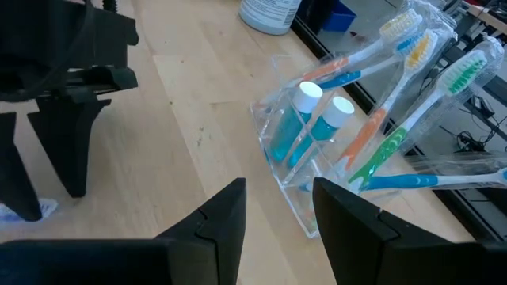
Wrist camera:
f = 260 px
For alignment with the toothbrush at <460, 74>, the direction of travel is right.
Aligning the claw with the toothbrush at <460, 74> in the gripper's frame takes 121 mm right and 40 mm up.
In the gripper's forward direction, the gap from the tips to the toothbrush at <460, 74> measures 71 mm.
